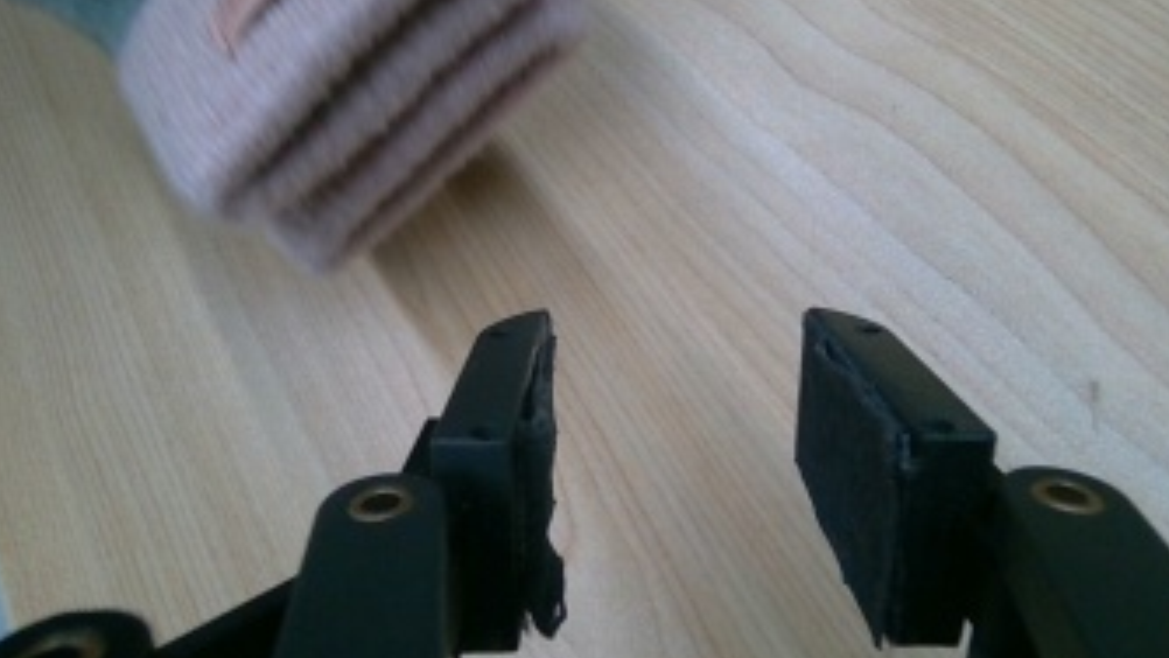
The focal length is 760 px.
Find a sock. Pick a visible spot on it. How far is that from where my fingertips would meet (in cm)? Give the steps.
Where the fingertips would meet: pixel (674, 362), depth ≈ 11.2 cm
Sock: pixel (348, 64), depth ≈ 12.6 cm
Ahead = object depth − fingertip depth = 12.6 − 11.2 = 1.4 cm
Right of the fingertips ≈ -5.3 cm
Down from the fingertips ≈ -4.8 cm
Total distance = √(ahead² + right² + down²) = √(1.4² + (-5.3)² + (-4.8)²) = 7.3 cm
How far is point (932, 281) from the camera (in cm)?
16.2
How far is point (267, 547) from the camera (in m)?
0.169
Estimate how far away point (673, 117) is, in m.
0.189
